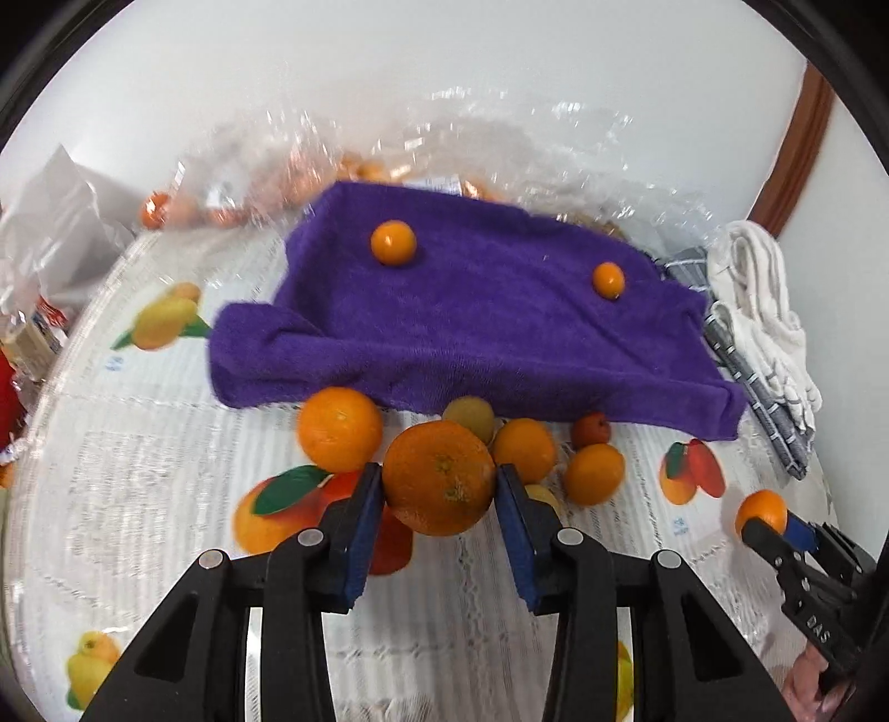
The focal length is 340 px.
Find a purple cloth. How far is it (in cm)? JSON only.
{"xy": [495, 311], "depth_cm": 23.8}
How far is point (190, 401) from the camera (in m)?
0.152
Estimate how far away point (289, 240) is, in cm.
22.1
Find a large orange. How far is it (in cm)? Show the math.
Pixel: (523, 445)
Endpoints: (500, 430), (552, 468)
Span in the image = √((552 - 500)² + (468 - 430)²) = 64 px
True span ≈ 3.1 cm
Distance from the camera = focal length · true span / span in the image = 340 · 3.1 / 64 = 16.5 cm
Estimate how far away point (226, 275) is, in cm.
21.3
